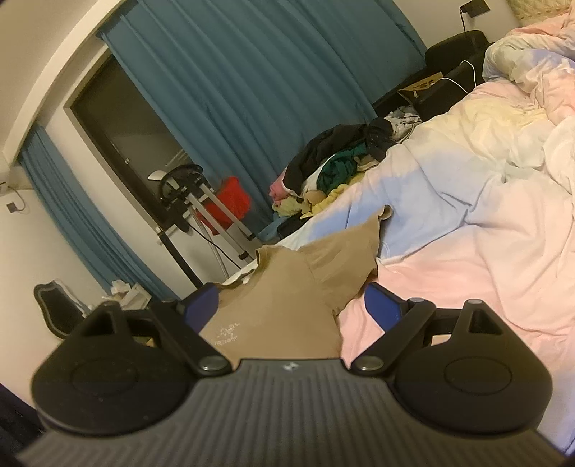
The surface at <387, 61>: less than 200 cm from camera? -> yes
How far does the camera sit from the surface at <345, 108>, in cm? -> 134
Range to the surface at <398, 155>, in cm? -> 56
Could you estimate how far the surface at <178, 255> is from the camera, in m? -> 1.28
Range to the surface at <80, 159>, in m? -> 1.50
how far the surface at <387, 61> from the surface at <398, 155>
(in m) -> 1.08
